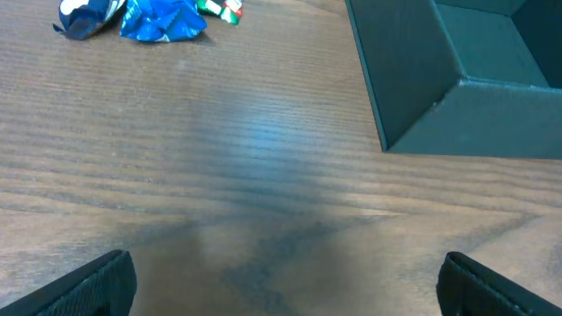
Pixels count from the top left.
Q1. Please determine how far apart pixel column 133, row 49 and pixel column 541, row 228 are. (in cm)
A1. 31.1 centimetres

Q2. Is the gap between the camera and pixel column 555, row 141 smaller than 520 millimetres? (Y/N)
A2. Y

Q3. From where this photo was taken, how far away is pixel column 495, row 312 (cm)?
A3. 7.1 centimetres

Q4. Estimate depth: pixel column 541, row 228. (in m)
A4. 0.231 metres

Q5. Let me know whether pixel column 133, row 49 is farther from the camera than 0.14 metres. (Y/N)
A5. Y

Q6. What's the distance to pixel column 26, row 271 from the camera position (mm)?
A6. 154 millimetres

